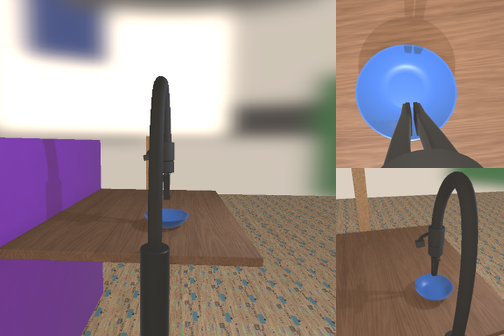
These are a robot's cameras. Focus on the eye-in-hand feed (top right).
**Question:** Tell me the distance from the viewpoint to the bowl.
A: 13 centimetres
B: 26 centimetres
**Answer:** B

